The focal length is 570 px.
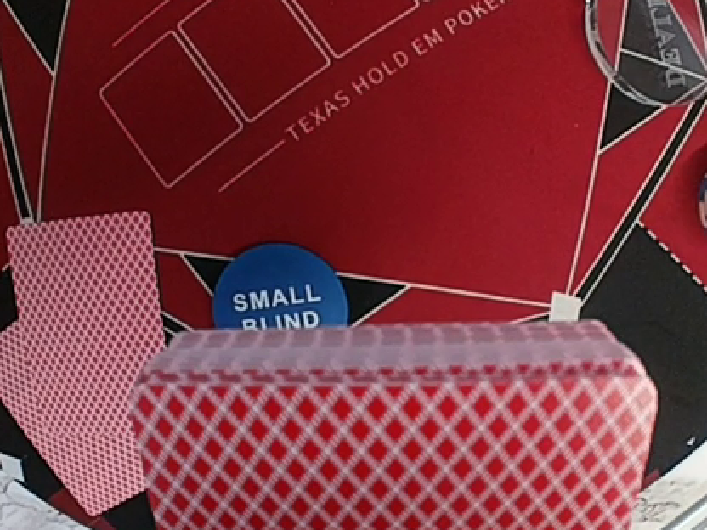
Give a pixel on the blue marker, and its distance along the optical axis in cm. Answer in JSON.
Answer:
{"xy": [279, 291], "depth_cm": 20.1}

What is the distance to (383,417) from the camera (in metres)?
0.061

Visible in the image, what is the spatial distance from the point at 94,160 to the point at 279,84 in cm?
7.3

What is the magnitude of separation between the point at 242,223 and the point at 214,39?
0.217 feet

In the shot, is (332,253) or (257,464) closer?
(257,464)

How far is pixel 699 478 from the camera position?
22.6 cm

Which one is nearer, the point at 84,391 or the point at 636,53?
the point at 636,53

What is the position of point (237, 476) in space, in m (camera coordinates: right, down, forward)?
(-0.014, 0.025, 0.064)

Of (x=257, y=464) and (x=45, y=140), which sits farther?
(x=45, y=140)

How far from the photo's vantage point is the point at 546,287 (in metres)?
0.206

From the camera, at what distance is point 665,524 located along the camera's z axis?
0.230 meters

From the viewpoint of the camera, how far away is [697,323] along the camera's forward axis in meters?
0.209

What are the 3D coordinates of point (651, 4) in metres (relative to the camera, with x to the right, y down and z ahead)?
(0.109, -0.100, 0.181)

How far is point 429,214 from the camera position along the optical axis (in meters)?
0.200

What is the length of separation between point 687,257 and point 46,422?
273 millimetres

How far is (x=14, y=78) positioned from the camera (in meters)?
0.189

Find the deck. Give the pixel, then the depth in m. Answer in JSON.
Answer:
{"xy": [398, 520], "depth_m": 0.064}

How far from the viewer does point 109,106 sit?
19.2 cm
